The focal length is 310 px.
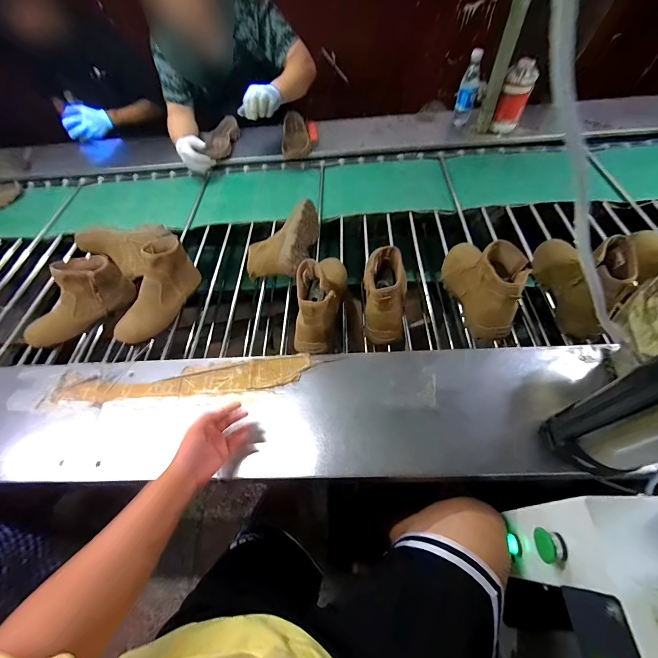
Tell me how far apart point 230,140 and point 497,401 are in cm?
121.3

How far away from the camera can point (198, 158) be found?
1078 millimetres

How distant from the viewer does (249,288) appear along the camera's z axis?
1229 mm

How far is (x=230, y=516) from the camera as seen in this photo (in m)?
1.15

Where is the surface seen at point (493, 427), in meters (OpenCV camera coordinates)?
(0.305, 0.183, 0.582)

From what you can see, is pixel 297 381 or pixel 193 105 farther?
pixel 193 105

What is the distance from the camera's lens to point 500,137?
106.9 centimetres

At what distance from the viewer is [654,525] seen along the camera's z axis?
13.79 inches

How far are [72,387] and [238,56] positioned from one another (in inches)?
46.16

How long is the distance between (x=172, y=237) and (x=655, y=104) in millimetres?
1641

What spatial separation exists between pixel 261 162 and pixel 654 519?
50.85 inches

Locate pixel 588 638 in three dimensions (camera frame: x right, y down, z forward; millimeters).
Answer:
(288, 344, 349)

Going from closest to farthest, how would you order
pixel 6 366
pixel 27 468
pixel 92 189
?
pixel 27 468, pixel 6 366, pixel 92 189

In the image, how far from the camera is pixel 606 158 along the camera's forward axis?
1.03m

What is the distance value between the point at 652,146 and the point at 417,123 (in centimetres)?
78.4

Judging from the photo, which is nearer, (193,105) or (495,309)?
(495,309)

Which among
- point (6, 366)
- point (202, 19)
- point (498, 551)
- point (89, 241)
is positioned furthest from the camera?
point (202, 19)

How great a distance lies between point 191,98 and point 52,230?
67.8 centimetres

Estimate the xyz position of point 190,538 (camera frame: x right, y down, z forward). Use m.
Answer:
(-0.491, 0.745, 1.118)

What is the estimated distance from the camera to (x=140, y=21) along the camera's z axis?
122.2 cm

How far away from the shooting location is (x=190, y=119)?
3.920 ft

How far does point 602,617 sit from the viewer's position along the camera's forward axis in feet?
1.10

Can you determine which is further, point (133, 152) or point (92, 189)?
point (133, 152)
